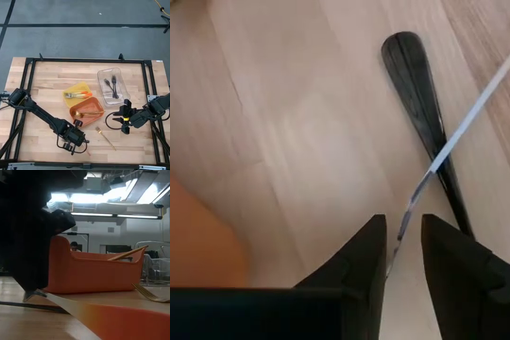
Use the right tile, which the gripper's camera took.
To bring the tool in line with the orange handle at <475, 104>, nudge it right.
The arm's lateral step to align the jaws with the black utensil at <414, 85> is 0.006 metres to the right.
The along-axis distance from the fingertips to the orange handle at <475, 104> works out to 0.028 metres.
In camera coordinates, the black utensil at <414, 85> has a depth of 0.123 metres.
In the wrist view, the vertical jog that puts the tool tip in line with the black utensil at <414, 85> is 0.046 metres up.
